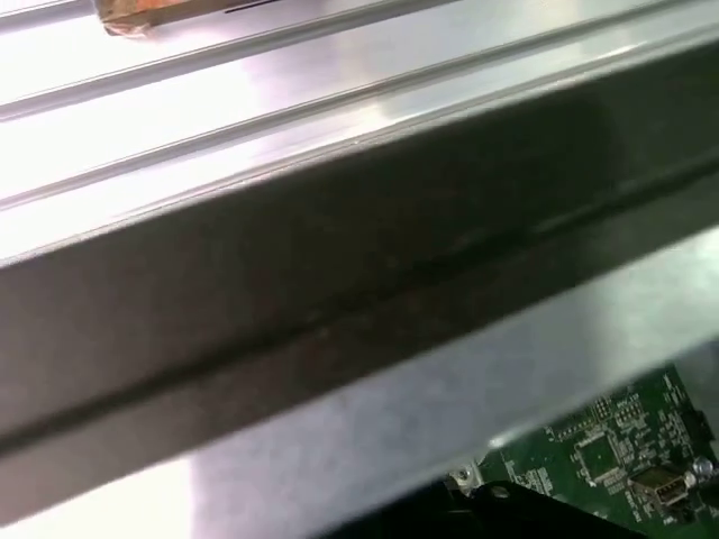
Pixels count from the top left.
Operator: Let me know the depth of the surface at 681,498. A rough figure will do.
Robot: It's 7 in away.
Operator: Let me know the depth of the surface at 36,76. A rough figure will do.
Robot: It's 7 in away.
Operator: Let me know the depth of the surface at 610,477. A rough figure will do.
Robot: It's 7 in away.
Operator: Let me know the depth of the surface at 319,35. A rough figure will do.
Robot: It's 8 in away.
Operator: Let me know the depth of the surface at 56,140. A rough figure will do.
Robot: It's 7 in away.
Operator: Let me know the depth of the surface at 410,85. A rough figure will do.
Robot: It's 8 in away.
